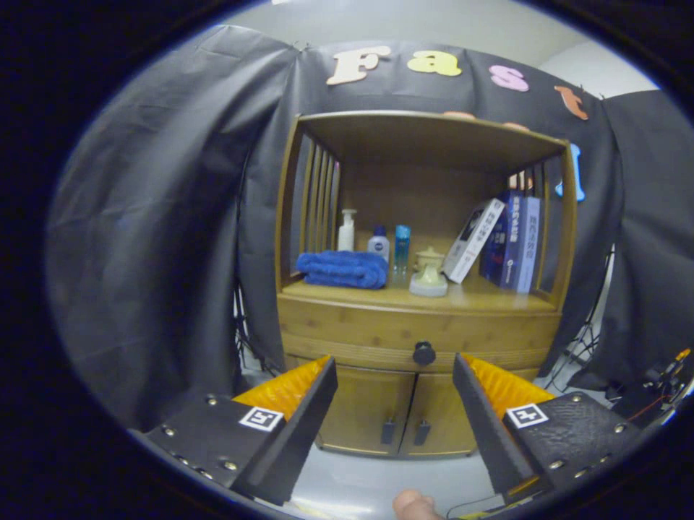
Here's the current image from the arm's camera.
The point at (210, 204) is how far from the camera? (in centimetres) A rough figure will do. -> 70 cm.
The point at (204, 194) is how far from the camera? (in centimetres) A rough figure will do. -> 66 cm.
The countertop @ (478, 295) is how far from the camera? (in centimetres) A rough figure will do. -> 43 cm.
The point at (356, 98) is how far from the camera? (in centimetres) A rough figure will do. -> 72 cm.
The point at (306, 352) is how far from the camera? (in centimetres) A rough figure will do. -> 43 cm.
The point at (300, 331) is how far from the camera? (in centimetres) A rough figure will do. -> 42 cm.
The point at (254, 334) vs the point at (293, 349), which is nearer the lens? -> The point at (293, 349).
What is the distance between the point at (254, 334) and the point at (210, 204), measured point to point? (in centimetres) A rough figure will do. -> 61 cm.
